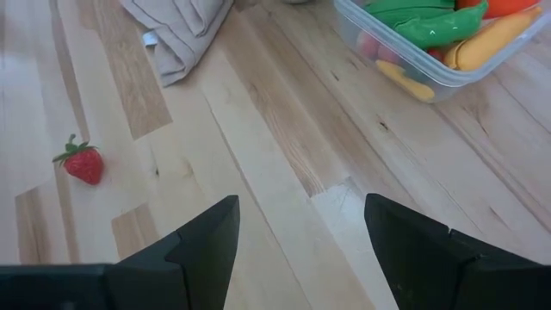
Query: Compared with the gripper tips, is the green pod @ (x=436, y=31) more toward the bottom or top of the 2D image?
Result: Top
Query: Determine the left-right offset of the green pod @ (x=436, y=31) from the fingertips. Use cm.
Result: Right by 14.0 centimeters
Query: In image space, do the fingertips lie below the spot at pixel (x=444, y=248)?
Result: No
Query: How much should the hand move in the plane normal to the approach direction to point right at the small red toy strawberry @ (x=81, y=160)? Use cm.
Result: Left by 19.9 centimeters, down by 4.2 centimeters
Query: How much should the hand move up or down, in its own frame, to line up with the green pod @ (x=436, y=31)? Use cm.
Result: Up by 7.4 centimeters
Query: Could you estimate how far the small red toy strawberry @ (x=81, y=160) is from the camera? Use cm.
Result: 26.7 centimeters
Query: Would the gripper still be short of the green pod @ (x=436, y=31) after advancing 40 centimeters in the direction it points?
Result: No
